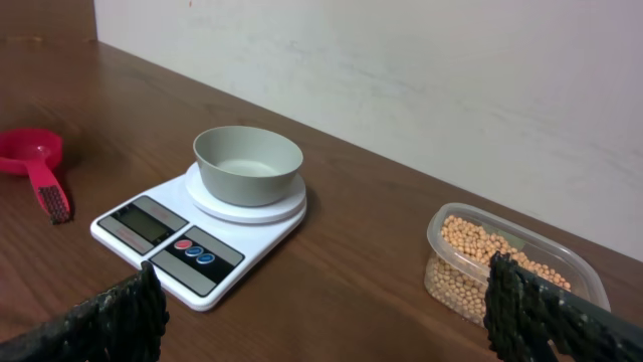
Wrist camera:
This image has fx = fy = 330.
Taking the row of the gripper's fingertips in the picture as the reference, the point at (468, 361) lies below it.
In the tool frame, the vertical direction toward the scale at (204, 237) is down.
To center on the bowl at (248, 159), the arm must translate left.
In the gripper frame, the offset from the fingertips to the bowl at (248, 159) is 9.1 centimetres to the left, 7.8 centimetres down and 31.6 centimetres forward.
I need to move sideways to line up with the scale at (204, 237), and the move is 11.3 centimetres to the left.
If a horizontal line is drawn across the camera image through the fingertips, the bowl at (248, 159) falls above it.
